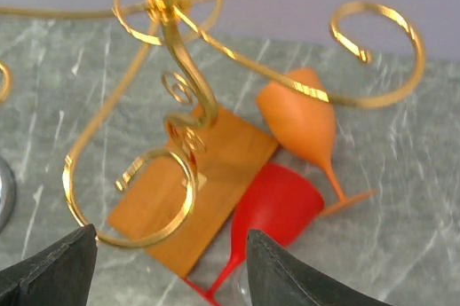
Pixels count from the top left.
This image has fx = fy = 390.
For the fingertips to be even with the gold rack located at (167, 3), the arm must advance 12 cm.
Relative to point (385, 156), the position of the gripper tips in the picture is lower.
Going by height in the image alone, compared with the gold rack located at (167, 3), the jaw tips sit lower.
